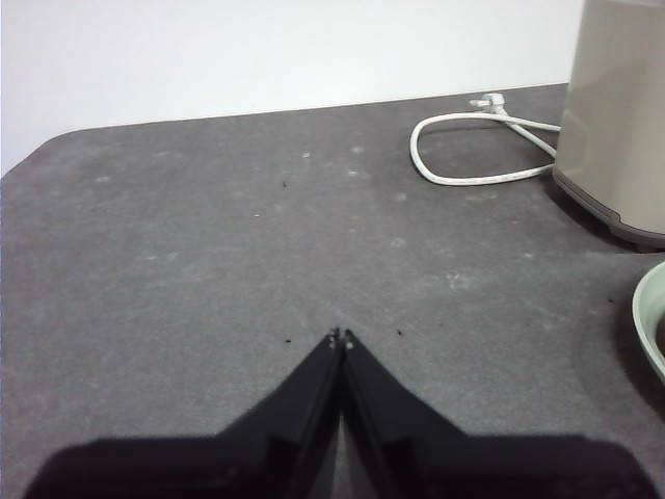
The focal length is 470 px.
1. ok so the toaster near (618, 115) and the point at (102, 463), which one is further away from the camera in this shot
Return JSON.
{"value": "toaster near (618, 115)"}
2. ok so the table near (209, 261) and the point at (543, 388), which one is further away from the camera in this shot
Return JSON.
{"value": "table near (209, 261)"}
3. ok so the point at (602, 35) and the point at (24, 119), which one is further away from the camera in this shot
Return JSON.
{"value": "point at (24, 119)"}
4. ok so the point at (500, 63) and the point at (334, 331), which one is further away from the camera in this shot
Return JSON.
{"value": "point at (500, 63)"}
5. Depth to the point at (523, 394), please. In cm, please. Return JSON.
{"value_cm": 26.2}
